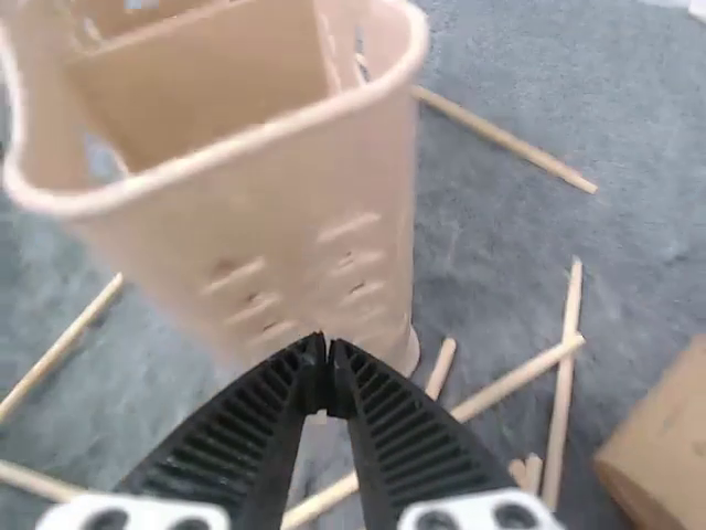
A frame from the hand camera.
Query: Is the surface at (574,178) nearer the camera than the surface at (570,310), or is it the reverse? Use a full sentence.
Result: Comparing the surface at (574,178) with the surface at (570,310), the nearer to the camera is the surface at (570,310).
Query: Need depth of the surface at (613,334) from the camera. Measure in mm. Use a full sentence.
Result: Relative to the camera, the surface at (613,334) sits at a depth of 218 mm.
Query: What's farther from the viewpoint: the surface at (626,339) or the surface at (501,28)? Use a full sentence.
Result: Between the surface at (626,339) and the surface at (501,28), the greater distance from the camera belongs to the surface at (501,28).
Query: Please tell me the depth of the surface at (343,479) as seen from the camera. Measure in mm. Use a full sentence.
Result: The camera sees the surface at (343,479) at a depth of 201 mm.
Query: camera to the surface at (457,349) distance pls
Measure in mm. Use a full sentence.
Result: In this image, the depth of the surface at (457,349) is roughly 226 mm.
